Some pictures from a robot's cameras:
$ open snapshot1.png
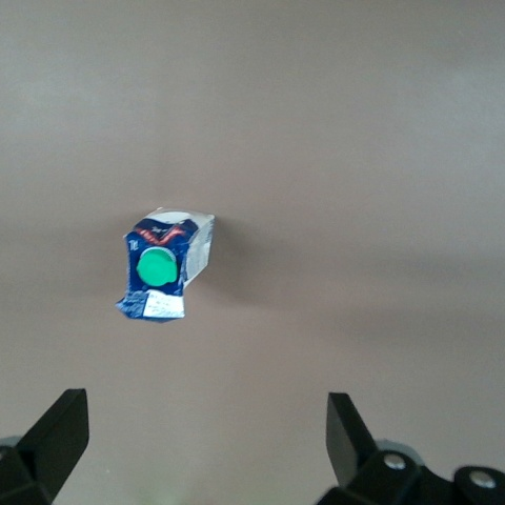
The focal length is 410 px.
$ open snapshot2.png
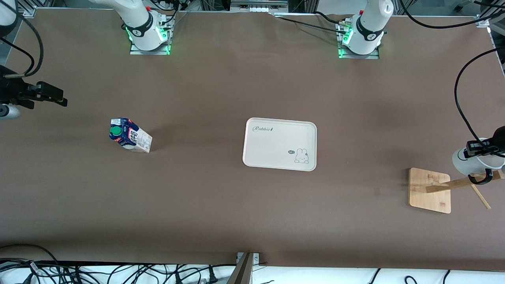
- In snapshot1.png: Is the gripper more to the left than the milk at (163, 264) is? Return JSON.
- {"estimate": false}
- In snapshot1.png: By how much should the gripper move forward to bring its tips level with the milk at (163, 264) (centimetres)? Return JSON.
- {"estimate_cm": 19.6}
